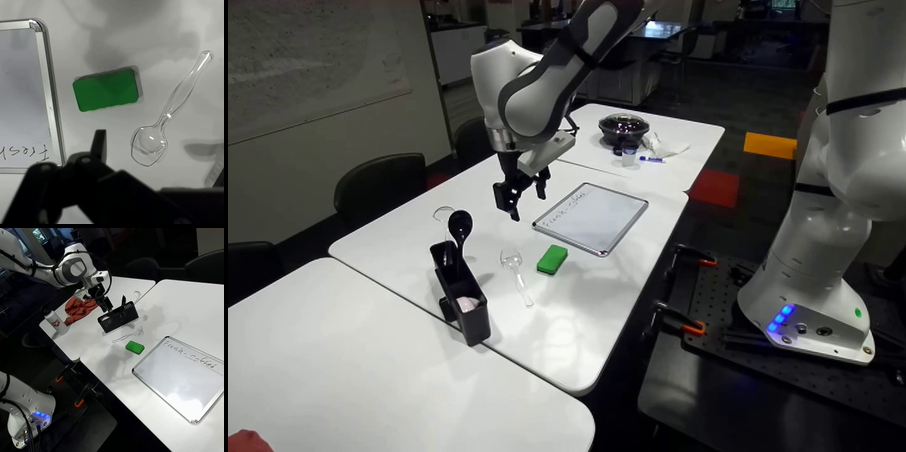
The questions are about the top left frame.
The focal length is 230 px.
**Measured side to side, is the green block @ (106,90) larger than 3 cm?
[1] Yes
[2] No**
1

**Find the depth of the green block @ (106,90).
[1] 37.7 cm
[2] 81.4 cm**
1

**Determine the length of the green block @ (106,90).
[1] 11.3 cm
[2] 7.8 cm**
1

